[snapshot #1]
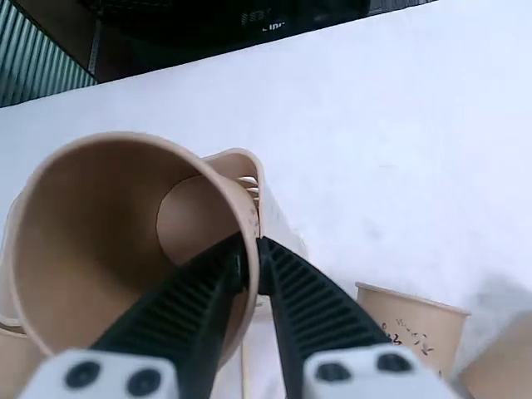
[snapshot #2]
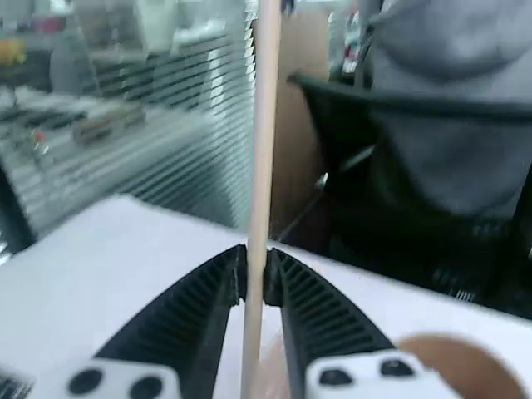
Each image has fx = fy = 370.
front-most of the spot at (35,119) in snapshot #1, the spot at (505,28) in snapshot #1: The spot at (505,28) in snapshot #1.
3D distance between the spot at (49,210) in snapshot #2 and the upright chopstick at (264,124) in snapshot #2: 0.75 m.
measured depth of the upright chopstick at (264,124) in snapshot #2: 0.12 m.
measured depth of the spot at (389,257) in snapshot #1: 0.31 m.
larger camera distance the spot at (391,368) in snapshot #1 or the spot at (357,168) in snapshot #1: The spot at (357,168) in snapshot #1.
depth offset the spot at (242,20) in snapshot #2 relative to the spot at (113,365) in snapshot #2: 0.97 m.
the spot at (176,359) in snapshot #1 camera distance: 0.08 m.
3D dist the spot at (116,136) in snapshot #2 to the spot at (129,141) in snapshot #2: 0.03 m.
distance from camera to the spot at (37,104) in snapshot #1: 0.51 m.
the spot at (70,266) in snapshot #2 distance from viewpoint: 0.59 m.
